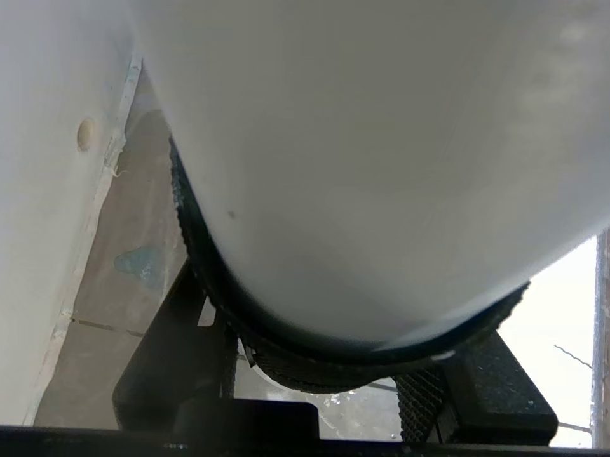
Which object has the greater depth, the surface at (607, 303) or the surface at (61, 372)? -> I'd go with the surface at (607, 303).
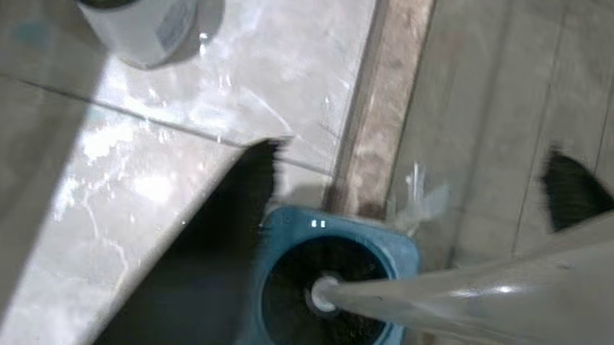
Which object has the greater depth, the surface at (602, 106) or the surface at (138, 145)? -> I'd go with the surface at (602, 106).
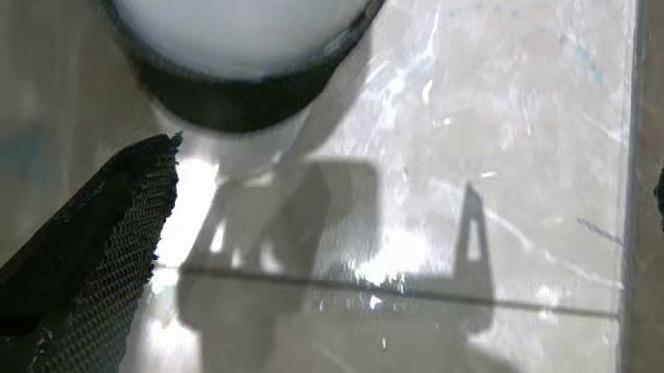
Which object has the greater depth, the surface at (187, 335) or the surface at (564, 175)? -> I'd go with the surface at (564, 175).
